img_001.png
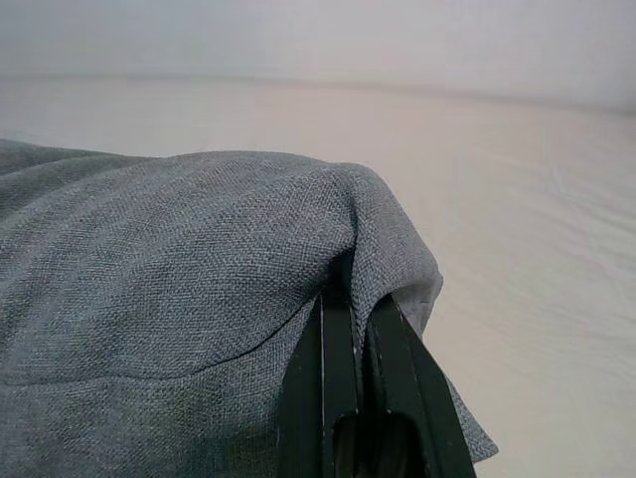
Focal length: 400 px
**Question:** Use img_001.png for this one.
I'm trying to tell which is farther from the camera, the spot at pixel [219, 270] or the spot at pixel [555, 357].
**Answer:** The spot at pixel [555, 357]

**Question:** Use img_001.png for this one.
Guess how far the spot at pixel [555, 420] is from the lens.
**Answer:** 35.5 centimeters

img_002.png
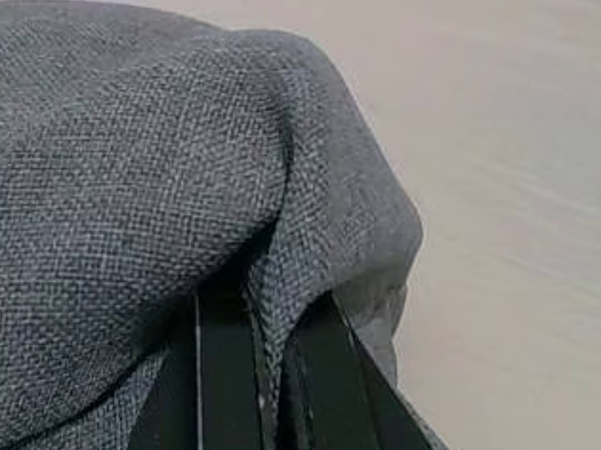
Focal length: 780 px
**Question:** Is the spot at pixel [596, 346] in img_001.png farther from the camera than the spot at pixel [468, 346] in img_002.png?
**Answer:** Yes

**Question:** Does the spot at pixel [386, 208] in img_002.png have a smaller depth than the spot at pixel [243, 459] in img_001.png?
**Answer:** No

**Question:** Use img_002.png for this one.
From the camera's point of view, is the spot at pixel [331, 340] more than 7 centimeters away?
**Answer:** Yes

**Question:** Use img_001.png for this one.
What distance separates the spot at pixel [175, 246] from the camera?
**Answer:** 10.1 centimeters

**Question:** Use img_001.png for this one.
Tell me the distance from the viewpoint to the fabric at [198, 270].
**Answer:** 9.6 centimeters

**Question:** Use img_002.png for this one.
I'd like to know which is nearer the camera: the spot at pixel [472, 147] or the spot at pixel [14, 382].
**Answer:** The spot at pixel [14, 382]

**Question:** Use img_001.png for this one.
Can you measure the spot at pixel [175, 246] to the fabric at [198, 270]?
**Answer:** 1.1 centimeters

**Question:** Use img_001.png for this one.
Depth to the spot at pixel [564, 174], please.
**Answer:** 66.6 centimeters

